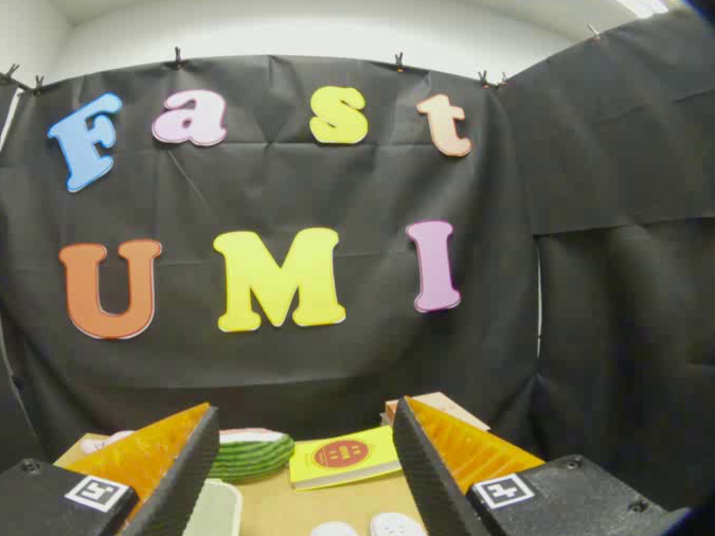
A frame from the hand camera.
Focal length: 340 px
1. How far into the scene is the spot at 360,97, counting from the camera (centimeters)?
96.6 centimeters
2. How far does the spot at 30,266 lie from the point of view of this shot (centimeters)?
66.0 centimeters
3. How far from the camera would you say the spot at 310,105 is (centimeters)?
92.1 centimeters
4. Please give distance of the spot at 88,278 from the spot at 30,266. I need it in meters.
0.236 meters
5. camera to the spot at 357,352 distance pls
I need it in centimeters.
91.7 centimeters
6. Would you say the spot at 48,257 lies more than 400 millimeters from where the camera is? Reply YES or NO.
YES
